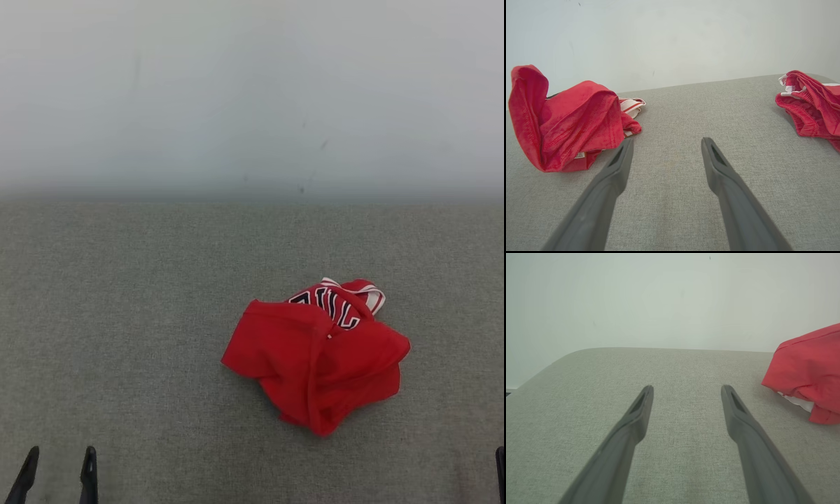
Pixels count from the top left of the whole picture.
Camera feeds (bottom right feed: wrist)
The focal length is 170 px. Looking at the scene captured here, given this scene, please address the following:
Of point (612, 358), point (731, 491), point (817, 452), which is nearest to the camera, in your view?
point (731, 491)

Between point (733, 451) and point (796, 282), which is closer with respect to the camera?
point (733, 451)

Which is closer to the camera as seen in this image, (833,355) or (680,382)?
(833,355)

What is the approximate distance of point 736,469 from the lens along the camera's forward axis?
0.597ft

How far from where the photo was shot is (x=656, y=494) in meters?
0.17

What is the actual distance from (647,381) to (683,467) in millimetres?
174

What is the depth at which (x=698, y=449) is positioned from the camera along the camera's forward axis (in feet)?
0.67

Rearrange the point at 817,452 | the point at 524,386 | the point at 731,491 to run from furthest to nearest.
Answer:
the point at 524,386
the point at 817,452
the point at 731,491

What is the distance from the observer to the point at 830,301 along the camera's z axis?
546 millimetres

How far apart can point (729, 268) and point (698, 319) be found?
0.18m

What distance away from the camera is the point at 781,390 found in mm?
235

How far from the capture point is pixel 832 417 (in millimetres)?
206

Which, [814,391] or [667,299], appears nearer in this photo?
[814,391]

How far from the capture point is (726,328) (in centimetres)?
62.0

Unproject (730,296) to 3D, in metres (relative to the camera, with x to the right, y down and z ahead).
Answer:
(0.195, -0.281, 0.569)

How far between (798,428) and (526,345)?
928 millimetres

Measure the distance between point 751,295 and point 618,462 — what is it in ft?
2.15

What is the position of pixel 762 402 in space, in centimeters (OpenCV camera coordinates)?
(14.6, 3.9, 26.3)

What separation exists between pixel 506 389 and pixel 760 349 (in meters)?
1.16

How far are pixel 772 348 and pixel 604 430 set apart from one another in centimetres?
65.9

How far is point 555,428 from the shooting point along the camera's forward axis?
0.23m

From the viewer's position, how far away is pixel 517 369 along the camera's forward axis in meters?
0.76

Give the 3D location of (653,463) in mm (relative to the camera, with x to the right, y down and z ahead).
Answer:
(-22, 99, 191)
